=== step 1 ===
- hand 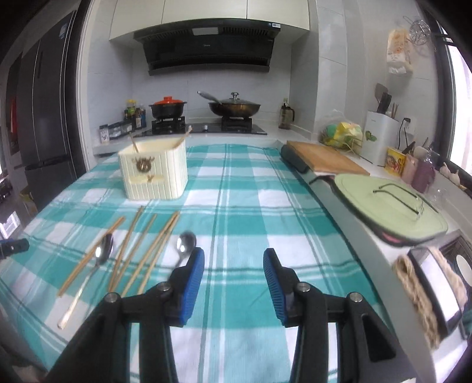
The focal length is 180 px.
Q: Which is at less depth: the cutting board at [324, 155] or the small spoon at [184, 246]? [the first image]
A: the small spoon
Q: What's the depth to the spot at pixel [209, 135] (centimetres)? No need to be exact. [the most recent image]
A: about 82 cm
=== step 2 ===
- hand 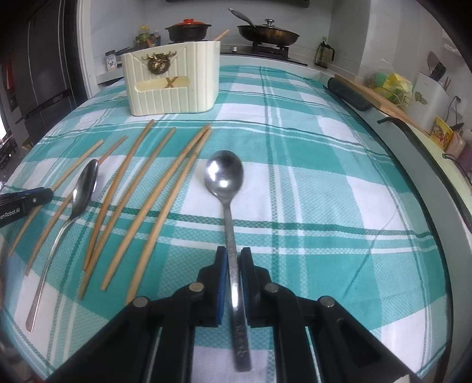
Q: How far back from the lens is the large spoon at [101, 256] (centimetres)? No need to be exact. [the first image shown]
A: about 24 cm
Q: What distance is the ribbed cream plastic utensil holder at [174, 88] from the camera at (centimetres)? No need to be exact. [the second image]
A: about 23 cm
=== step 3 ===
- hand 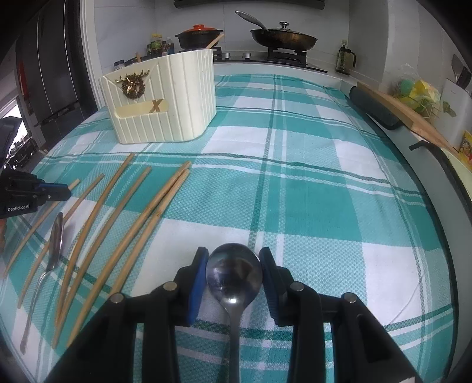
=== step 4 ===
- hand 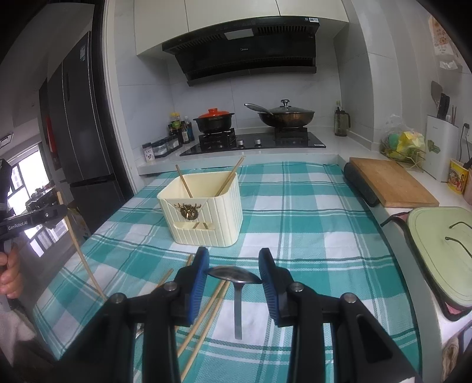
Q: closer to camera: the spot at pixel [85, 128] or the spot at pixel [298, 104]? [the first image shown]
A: the spot at pixel [85, 128]
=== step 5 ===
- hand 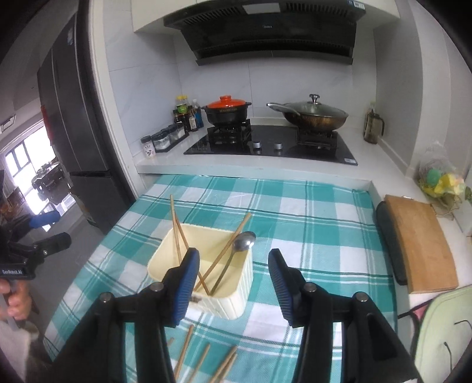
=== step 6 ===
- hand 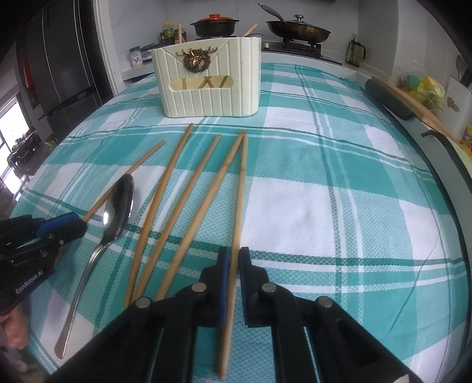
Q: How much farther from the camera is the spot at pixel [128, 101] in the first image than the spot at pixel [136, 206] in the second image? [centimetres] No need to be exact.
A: 88 cm
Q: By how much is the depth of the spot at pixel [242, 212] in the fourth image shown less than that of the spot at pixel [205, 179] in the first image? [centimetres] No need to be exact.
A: 9 cm
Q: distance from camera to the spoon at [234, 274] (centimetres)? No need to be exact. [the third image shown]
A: about 9 cm
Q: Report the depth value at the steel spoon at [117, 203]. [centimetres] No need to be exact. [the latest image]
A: about 13 cm
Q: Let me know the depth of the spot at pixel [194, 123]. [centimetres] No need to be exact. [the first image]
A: about 122 cm
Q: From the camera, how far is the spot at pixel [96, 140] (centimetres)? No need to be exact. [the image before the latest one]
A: about 69 cm
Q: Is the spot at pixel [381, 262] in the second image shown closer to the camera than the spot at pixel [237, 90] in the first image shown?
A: yes
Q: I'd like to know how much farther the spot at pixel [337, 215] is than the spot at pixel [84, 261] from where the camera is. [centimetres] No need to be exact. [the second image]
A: about 5 cm
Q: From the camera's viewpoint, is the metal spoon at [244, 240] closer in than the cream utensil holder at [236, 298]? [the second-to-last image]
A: no
